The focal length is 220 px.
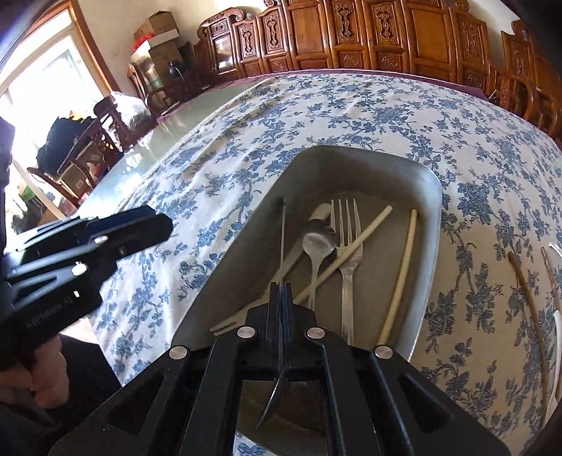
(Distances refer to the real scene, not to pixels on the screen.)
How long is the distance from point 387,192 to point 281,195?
9.6cm

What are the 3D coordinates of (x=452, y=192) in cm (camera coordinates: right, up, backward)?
(18.5, 4.7, -17.3)

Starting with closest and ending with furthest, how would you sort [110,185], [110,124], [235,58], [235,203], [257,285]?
[257,285] < [235,203] < [110,185] < [110,124] < [235,58]

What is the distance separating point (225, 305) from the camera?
0.14 m

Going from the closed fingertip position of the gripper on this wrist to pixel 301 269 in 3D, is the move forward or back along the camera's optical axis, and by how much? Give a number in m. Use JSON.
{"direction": "forward", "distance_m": 0.044}

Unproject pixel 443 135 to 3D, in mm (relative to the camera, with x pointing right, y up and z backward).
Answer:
(246, 153, -228)

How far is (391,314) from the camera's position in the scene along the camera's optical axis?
129 mm

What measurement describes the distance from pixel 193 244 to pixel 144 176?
293 millimetres

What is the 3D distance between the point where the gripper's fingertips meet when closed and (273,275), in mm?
44

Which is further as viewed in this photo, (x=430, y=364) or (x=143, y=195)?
(x=143, y=195)

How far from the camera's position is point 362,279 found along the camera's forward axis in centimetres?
15.4

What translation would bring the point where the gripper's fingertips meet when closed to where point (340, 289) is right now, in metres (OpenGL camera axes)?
(0.044, -0.003, -0.026)

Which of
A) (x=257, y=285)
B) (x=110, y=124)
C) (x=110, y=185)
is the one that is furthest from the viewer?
(x=110, y=124)

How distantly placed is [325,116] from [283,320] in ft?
1.12

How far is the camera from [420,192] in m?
0.15

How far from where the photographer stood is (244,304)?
0.535 feet

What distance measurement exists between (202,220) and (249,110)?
1.077 feet

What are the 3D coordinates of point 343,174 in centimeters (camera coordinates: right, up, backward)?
(5.8, 5.8, -18.7)

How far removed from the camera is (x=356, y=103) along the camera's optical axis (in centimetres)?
32.8

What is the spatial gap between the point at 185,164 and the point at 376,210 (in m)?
0.33

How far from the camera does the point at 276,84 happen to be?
0.51 metres

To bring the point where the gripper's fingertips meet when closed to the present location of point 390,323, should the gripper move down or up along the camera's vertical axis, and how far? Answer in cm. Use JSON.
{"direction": "down", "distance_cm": 2.3}

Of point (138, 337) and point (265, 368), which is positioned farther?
point (138, 337)

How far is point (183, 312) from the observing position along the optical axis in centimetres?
17.9

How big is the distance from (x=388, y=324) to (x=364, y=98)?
1.350ft

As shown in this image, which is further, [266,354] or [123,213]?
[123,213]

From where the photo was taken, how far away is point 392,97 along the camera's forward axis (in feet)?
1.07
